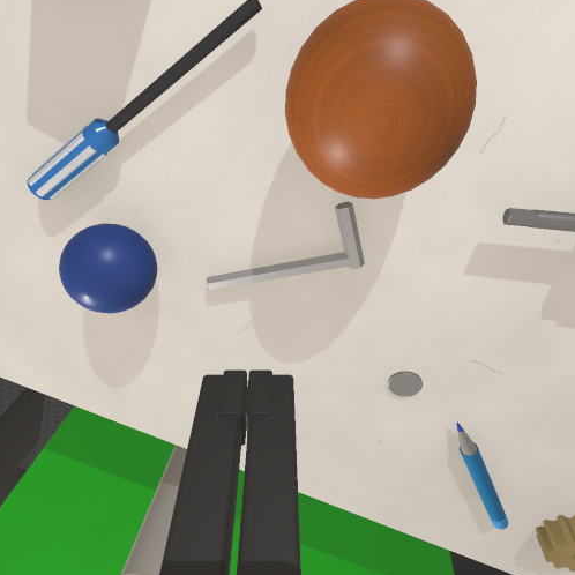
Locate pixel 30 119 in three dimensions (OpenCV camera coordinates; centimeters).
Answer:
(-11.6, -7.6, 17.2)

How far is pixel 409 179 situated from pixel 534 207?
0.277ft

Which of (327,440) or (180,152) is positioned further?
(327,440)

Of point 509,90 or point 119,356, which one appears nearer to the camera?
point 509,90

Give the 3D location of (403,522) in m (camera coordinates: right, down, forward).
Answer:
(0.092, 0.186, 0.311)

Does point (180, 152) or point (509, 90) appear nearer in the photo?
point (509, 90)

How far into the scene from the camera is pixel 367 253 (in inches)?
7.36

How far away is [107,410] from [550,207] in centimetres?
29.6

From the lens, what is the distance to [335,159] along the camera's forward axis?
11.2 centimetres

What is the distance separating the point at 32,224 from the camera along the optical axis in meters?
0.202

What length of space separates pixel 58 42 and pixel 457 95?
154 millimetres

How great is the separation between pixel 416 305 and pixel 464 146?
0.079 m

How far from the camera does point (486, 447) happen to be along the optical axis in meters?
0.250

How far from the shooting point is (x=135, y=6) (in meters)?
0.143

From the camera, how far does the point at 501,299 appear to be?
7.53 inches

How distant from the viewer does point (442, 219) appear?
0.173 metres

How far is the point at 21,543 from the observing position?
1.511 feet
